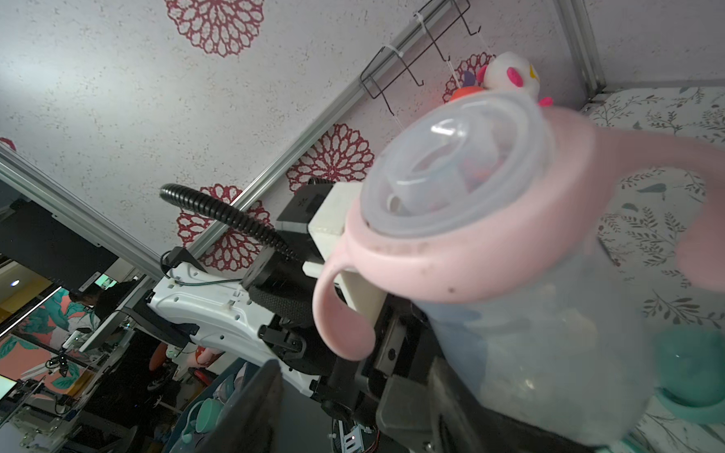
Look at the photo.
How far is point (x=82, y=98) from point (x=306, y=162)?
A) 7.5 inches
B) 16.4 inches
B) 16.4 inches

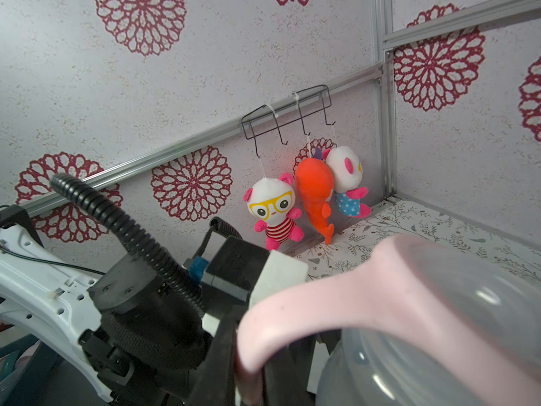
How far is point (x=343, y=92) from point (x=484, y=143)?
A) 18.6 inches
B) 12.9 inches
B) 12.9 inches

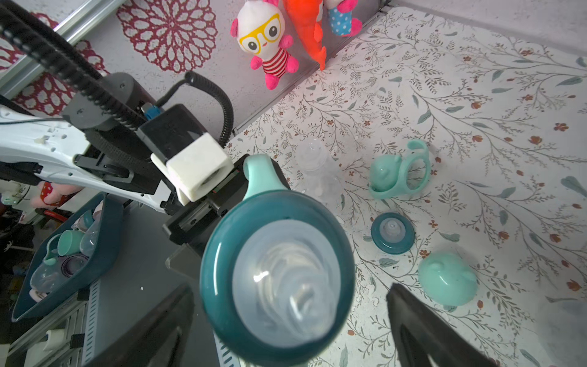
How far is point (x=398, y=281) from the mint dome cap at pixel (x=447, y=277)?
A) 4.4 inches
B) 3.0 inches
B) 3.0 inches

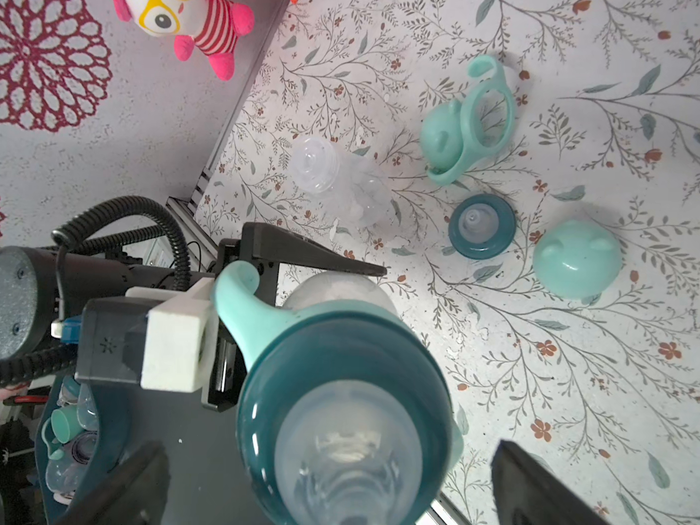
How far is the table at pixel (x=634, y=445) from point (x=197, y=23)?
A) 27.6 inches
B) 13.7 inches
A) 27.6 inches

